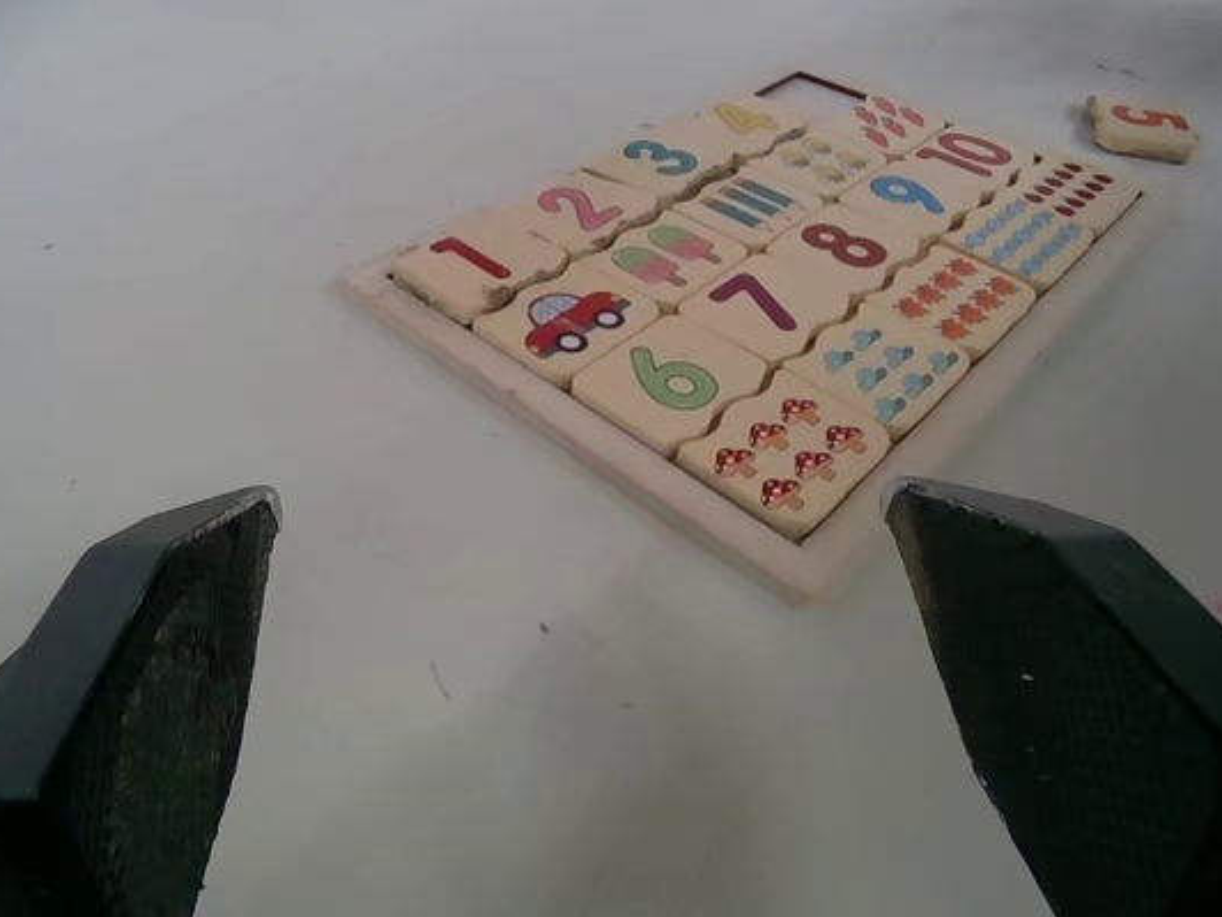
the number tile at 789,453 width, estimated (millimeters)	27
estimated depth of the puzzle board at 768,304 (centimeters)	20
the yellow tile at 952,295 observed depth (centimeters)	21
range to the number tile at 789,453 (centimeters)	17
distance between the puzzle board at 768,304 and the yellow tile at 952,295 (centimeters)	5
